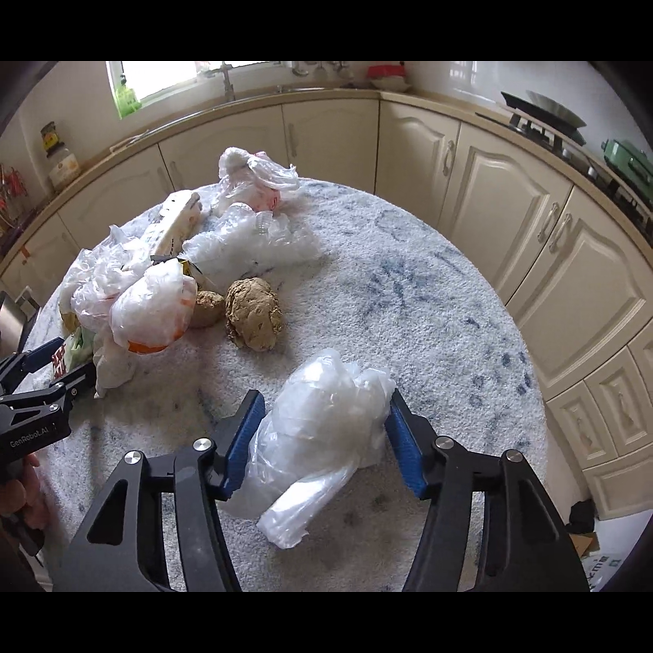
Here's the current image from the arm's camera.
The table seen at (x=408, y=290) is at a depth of 156 millimetres.
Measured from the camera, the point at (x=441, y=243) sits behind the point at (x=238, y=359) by 47 millimetres.
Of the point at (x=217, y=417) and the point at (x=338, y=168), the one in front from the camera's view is the point at (x=217, y=417).
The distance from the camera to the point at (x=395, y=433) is 91 millimetres.
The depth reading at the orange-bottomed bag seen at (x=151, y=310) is 98 millimetres.
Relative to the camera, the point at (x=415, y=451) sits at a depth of 73 millimetres.
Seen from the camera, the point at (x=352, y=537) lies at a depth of 83 millimetres.
